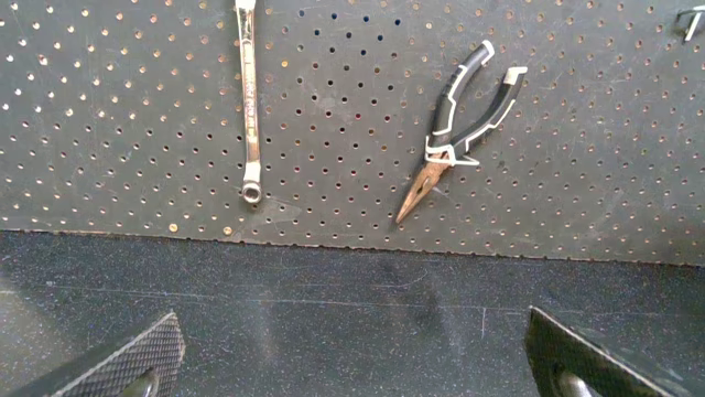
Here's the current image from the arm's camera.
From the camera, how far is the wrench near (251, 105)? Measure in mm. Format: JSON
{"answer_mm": 300}
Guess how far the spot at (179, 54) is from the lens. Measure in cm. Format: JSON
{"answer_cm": 29.2}
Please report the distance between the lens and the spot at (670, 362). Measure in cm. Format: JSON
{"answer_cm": 27.4}
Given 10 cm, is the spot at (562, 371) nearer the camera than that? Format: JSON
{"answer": true}
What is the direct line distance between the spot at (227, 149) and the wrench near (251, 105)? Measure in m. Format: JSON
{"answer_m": 0.048}
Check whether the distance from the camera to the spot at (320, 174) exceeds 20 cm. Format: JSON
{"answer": true}
